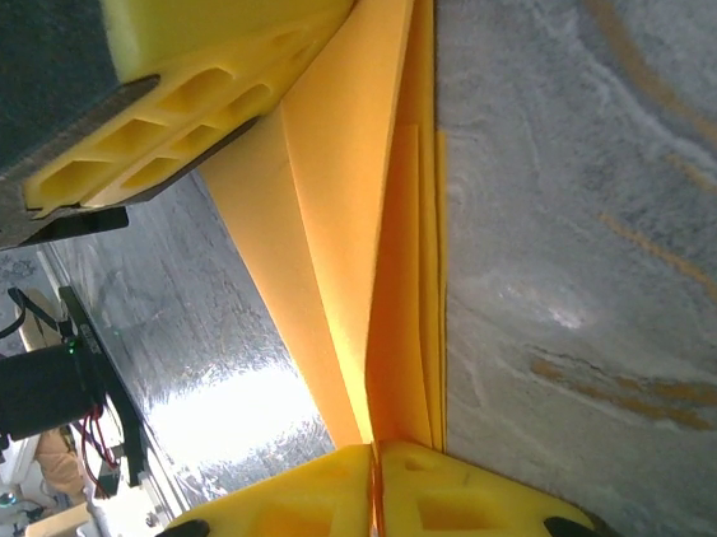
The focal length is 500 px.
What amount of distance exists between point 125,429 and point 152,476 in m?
0.035

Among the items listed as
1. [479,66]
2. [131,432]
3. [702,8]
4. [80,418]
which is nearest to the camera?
[702,8]

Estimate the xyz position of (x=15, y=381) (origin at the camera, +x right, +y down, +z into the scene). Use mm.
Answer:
(-242, 80, 354)

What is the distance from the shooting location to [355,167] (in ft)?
0.261

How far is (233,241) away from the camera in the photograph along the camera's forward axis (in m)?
0.131

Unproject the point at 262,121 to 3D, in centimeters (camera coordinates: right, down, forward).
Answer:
(-2.0, -3.0, 10.4)

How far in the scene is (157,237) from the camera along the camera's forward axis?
20.1cm

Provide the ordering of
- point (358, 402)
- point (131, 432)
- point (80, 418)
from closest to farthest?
point (358, 402) → point (131, 432) → point (80, 418)

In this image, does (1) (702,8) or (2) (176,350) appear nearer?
(1) (702,8)

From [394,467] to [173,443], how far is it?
0.209 m

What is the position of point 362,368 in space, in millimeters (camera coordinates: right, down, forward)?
(1, 18, 88)

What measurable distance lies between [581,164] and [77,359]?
0.408 metres

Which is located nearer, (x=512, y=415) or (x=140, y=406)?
(x=512, y=415)

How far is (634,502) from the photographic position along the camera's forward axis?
0.194ft

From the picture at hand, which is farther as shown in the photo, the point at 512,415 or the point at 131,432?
the point at 131,432

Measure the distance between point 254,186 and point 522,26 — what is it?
2.76 inches

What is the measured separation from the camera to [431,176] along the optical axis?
74 millimetres

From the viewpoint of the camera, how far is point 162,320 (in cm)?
21.9

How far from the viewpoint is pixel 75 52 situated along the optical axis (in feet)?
0.189

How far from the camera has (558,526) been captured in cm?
6.0

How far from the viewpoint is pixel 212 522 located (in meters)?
0.064

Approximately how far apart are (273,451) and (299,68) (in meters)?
0.111

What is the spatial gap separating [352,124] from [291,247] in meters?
0.037
